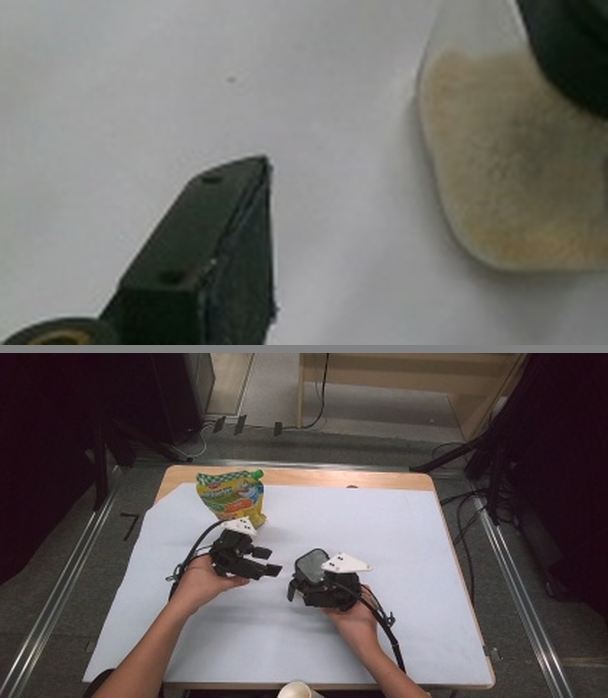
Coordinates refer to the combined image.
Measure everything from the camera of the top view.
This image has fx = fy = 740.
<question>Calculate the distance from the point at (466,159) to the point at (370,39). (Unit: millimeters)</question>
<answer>About 64 mm, straight-line.</answer>
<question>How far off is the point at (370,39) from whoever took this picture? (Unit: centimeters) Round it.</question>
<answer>23 cm or so.</answer>
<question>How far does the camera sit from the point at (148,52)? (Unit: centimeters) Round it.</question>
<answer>About 21 cm from the camera.</answer>
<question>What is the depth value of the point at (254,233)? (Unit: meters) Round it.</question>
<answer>The camera is 0.10 m from the point at (254,233).</answer>
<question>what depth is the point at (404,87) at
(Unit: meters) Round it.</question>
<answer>Somewhere near 0.22 m.</answer>
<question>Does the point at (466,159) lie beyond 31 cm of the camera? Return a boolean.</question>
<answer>False</answer>
